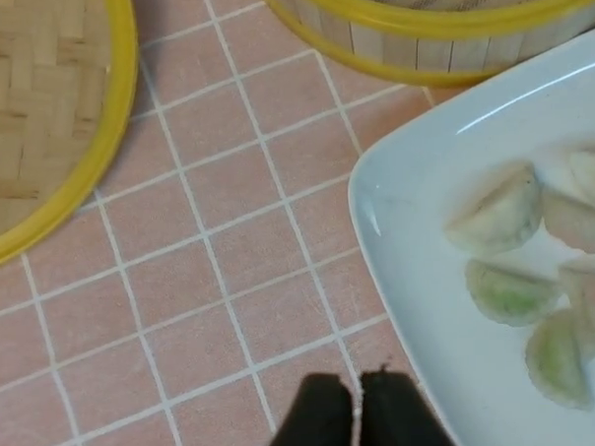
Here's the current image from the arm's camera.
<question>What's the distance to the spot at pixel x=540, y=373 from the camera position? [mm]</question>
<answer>432 mm</answer>
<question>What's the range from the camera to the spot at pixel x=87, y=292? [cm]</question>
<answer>48.0 cm</answer>
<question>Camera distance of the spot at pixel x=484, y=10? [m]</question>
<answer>0.430 m</answer>
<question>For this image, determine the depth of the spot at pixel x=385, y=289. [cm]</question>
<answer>44.4 cm</answer>
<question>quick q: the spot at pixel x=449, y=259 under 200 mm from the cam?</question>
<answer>nope</answer>
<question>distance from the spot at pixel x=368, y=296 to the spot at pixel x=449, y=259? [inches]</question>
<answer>1.8 in</answer>
